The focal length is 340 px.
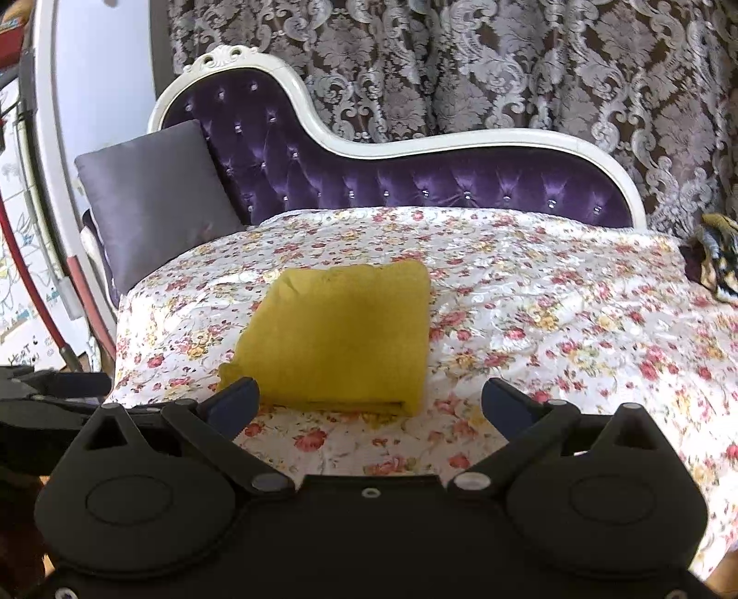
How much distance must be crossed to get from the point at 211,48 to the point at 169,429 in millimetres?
1119

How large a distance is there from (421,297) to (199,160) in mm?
696

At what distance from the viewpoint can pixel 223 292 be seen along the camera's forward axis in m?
0.48

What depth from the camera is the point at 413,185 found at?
0.74 metres

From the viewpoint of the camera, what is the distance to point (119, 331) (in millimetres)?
567

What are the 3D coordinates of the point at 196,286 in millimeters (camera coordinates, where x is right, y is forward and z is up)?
(-309, 546, 33)

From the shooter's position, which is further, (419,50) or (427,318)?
(419,50)

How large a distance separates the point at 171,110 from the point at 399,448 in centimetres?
102.0

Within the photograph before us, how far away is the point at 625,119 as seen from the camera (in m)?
0.49

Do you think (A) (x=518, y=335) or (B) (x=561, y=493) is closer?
(B) (x=561, y=493)

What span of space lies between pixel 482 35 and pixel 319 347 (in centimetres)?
65.6

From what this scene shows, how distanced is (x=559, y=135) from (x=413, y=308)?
54.1 cm

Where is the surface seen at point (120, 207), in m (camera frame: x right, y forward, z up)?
(-0.552, 0.579, 0.215)

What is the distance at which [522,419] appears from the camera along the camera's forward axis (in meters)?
0.10

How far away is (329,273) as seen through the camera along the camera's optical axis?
17.50 inches

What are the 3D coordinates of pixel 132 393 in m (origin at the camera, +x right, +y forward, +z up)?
(-0.270, 0.307, -0.098)

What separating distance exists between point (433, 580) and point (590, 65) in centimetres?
77.9

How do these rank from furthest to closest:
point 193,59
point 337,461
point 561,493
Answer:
point 193,59 → point 337,461 → point 561,493

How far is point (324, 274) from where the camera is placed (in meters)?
0.45

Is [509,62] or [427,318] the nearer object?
[427,318]

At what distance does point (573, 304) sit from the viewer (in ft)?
1.21

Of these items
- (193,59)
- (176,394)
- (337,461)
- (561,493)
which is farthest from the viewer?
(193,59)

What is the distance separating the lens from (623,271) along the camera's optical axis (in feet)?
1.43
